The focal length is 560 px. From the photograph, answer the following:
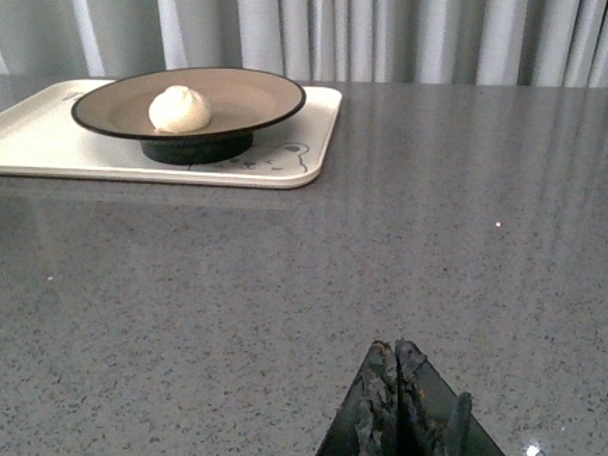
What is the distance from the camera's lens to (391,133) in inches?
24.19

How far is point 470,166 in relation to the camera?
535 millimetres

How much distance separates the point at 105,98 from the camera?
1.922 feet

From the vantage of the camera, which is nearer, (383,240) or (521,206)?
(383,240)

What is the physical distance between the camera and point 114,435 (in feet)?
0.890

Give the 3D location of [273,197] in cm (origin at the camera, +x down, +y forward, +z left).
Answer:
(-2.7, 48.4, 2.5)

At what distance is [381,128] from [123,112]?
276mm

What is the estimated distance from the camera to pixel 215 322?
0.342 m

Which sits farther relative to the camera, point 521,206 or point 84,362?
point 521,206

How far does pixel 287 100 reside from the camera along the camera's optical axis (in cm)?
58.4

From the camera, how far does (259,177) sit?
0.484 meters

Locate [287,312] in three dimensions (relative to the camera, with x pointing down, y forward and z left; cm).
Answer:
(5.2, 34.8, 1.0)

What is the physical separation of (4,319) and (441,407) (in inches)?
13.51

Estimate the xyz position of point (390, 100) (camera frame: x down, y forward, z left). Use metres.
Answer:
(-0.165, 0.720, -0.112)

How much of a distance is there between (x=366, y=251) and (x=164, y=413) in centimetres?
18.5

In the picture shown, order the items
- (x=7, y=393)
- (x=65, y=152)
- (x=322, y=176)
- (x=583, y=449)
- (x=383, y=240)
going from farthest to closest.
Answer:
(x=65, y=152), (x=322, y=176), (x=383, y=240), (x=7, y=393), (x=583, y=449)

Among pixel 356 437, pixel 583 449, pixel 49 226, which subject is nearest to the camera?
pixel 356 437

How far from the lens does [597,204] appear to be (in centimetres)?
46.1

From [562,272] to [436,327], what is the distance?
0.112 meters

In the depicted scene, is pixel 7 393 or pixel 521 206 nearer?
pixel 7 393

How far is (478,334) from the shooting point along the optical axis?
1.065 ft

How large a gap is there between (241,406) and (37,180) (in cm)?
35.0

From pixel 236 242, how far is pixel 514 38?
53.1cm
